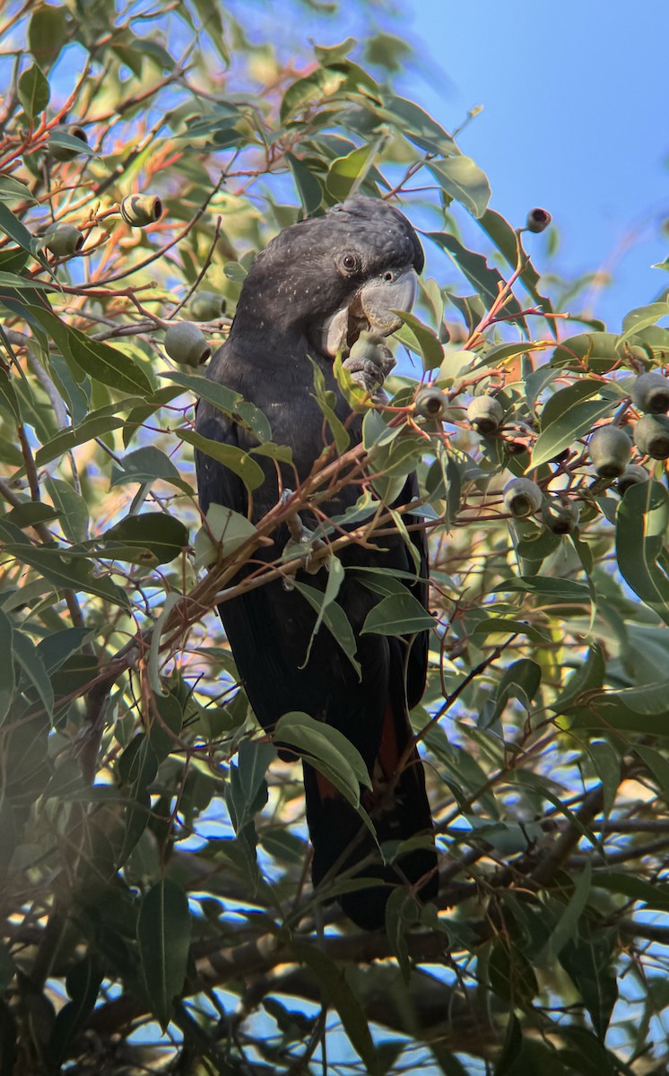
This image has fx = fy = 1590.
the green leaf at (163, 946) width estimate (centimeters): 4
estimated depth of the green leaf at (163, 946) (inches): 46
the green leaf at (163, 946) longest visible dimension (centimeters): 11
